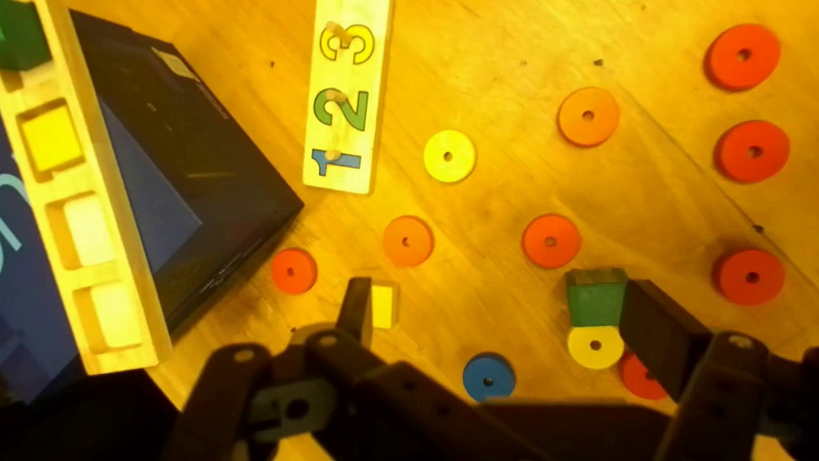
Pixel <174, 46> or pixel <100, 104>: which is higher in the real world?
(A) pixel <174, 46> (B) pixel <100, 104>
B
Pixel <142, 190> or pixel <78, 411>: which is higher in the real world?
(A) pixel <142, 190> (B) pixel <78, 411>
A
